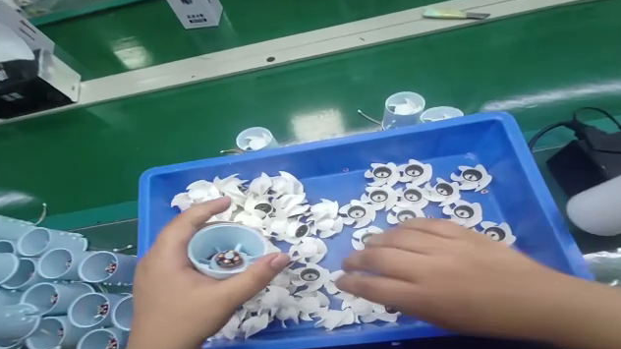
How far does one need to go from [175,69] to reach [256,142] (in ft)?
1.017

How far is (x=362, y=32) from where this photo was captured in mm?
629

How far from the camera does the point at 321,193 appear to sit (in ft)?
1.412

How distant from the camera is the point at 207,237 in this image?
0.730 ft

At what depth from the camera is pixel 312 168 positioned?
433mm

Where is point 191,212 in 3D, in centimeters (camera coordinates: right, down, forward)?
(-8.0, 3.4, 21.1)

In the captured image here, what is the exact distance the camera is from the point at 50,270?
1.290ft

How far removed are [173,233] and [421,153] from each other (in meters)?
0.345

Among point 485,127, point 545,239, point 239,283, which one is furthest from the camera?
point 485,127

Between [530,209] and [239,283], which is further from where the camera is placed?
[530,209]

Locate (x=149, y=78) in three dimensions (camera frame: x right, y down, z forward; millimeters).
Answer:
(-295, -223, 668)

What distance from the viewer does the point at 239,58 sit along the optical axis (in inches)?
25.45

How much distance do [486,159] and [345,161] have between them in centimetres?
17.6

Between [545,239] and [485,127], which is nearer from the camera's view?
[545,239]

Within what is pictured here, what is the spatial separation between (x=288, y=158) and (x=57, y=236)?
34.9cm

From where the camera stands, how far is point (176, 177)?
1.382ft

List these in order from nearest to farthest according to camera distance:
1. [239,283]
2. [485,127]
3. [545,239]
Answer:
1. [239,283]
2. [545,239]
3. [485,127]

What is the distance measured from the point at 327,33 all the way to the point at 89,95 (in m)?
0.473

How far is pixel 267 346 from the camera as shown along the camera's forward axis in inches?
10.15

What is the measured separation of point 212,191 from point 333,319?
250 millimetres

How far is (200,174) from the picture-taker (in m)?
0.426

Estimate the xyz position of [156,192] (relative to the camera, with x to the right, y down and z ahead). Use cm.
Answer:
(-19.7, 3.3, 41.2)
